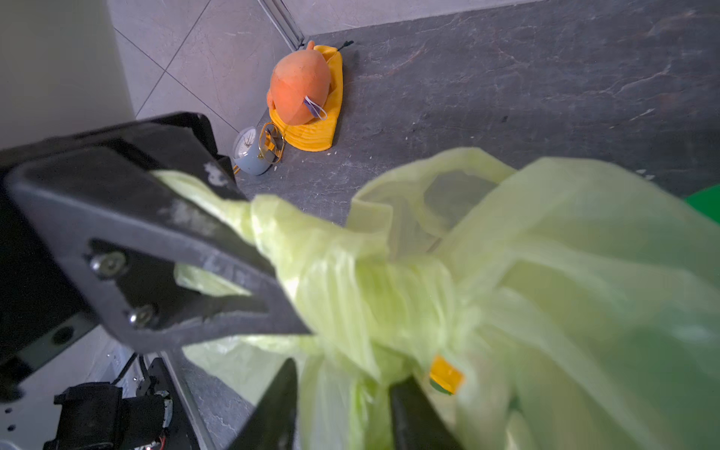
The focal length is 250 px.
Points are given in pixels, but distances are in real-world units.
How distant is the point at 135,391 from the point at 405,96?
66.2cm

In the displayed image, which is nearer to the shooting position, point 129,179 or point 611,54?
point 129,179

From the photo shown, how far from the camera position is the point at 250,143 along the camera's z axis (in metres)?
0.491

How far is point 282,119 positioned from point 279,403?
0.450 meters

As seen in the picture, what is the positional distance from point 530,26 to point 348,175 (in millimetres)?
294

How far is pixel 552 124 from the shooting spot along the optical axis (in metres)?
0.270

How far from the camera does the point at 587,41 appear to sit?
0.280 meters

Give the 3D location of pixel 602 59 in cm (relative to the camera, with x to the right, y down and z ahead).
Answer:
(27.0, -16.3, 26.6)

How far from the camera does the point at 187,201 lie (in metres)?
0.072

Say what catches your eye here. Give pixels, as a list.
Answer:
- twisted knot (374, 288)

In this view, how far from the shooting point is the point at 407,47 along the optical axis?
0.427 metres

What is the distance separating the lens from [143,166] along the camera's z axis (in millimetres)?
82

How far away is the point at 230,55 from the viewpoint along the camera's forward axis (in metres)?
0.593

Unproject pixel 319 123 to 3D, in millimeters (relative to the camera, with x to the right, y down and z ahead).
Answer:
(-49, -166, 442)

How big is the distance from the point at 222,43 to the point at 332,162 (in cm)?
41.6

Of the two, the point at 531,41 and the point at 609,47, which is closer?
the point at 609,47

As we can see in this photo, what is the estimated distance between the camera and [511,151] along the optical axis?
0.925 feet

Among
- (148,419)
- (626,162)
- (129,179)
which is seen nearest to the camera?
(129,179)
